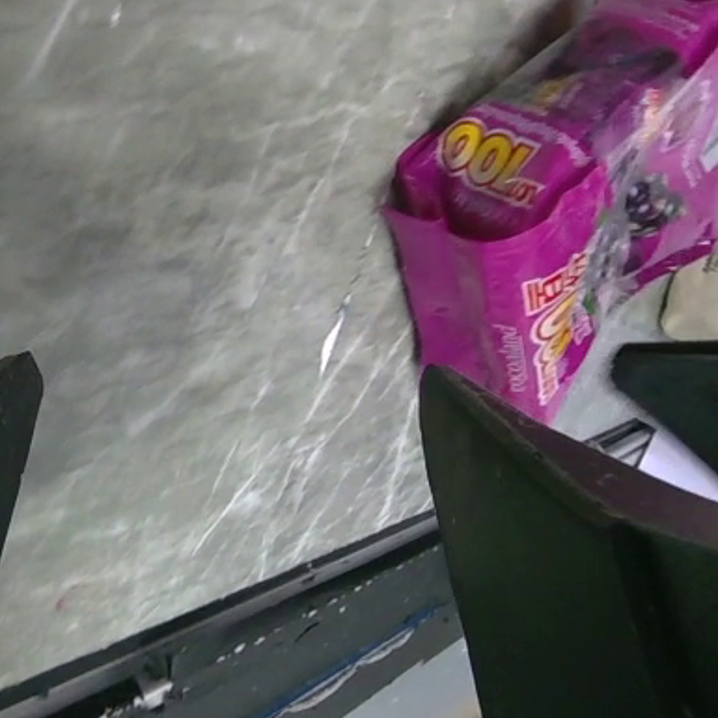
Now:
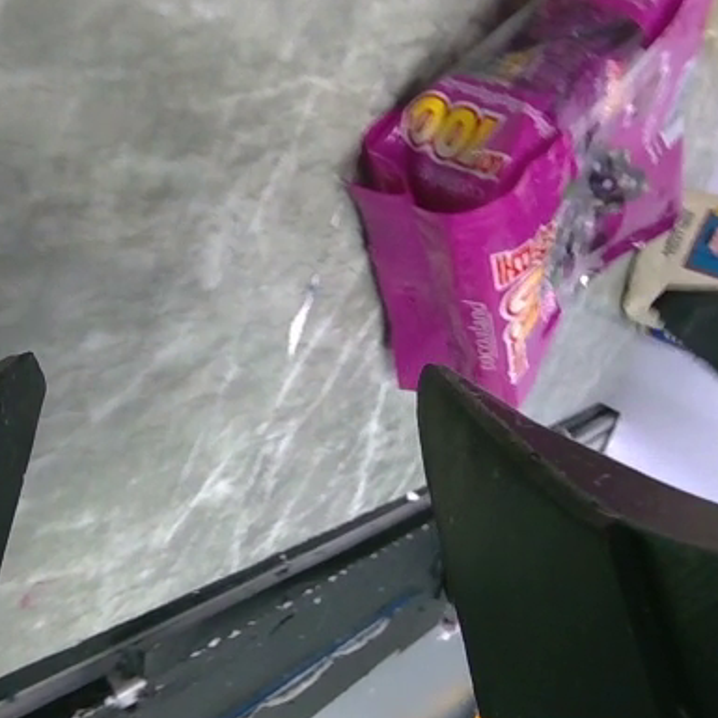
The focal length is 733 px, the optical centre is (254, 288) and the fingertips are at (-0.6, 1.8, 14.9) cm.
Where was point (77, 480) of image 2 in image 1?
[112, 490]
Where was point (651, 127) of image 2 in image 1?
[691, 152]
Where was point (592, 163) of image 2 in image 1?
[628, 188]
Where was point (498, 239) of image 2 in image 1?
[530, 267]
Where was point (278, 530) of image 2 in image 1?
[305, 541]
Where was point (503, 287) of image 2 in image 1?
[534, 313]
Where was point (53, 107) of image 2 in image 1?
[99, 139]
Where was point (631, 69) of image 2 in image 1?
[670, 98]
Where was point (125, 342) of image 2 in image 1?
[162, 359]
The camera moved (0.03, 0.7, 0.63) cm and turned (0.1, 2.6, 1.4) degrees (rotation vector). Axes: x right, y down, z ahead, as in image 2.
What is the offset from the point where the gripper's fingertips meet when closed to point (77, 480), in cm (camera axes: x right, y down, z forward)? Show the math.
Match in image 1: (112, 490)
Lens distortion: small
Corrected for the turn = (112, 490) rotated by (-0.1, -2.6, -1.4) degrees = (82, 497)
Parallax in y = 497 - 480 = 17 px
Pixels from centre = 497 - 288 = 209 px
Depth = (focal length * move down - pixels from centre * move ahead) / parallax = (733 * 0.7 - 209 * 0.63) / 17 = (513.1 - 131.67) / 17 = 381.43 / 17 = 22.4 cm
Right of the camera = (x - centre x) * depth / focal length = (77 - 254) * 22.4 / 733 = -5.4 cm
Down from the camera = (y - centre y) * depth / focal length = (480 - 288) * 22.4 / 733 = 5.9 cm
From the fingertips = (right, down, depth) - fingertips = (-5.4, 5.9, 22.4) - (-0.6, 1.8, 14.9) = (-4.8, 4.1, 7.5) cm
Between the fingers? no
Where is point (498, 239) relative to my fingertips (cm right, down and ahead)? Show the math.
Match in image 1: (530, 267)
Lens distortion: small
Corrected for the turn = (530, 267) rotated by (-0.1, -2.6, -1.4) degrees = (492, 262)
Parallax in y = 262 - 239 = 23 px
Pixels from centre = 262 - 288 = -26 px
Depth = (focal length * move down - pixels from centre * move ahead) / parallax = (733 * 0.7 - (-26) * 0.63) / 23 = (513.1 - (-16.38)) / 23 = 529.48 / 23 = 23.0 cm
Right of the camera = (x - centre x) * depth / focal length = (498 - 254) * 23.0 / 733 = 7.7 cm
Down from the camera = (y - centre y) * depth / focal length = (239 - 288) * 23.0 / 733 = -1.5 cm
From the fingertips = (right, down, depth) - fingertips = (7.7, -1.5, 23.0) - (-0.6, 1.8, 14.9) = (8.3, -3.3, 8.1) cm
Between the fingers? no
